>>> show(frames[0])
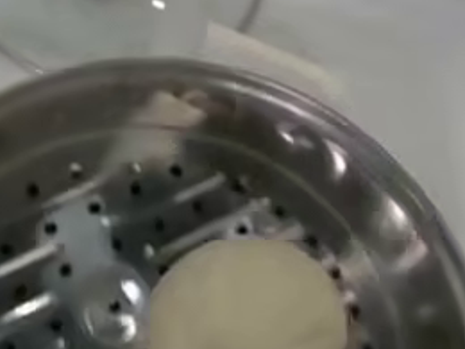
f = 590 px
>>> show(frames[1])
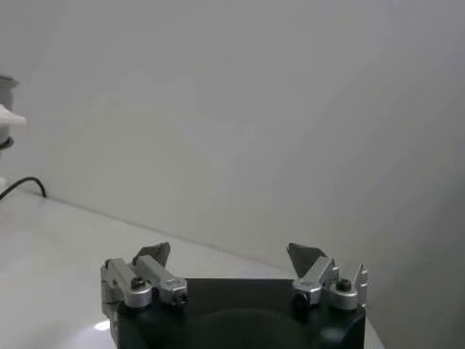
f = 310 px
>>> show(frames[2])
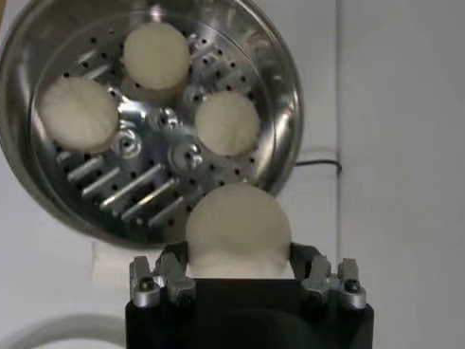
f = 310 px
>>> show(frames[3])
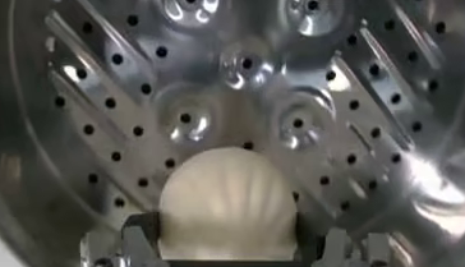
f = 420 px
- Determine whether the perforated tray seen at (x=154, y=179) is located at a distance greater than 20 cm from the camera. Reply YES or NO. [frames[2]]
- YES.
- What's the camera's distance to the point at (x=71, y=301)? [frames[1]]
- 31.4 cm.
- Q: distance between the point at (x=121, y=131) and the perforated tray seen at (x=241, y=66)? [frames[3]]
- 9.0 cm.
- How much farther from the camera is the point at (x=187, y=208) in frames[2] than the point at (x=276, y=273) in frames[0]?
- 14.4 cm.
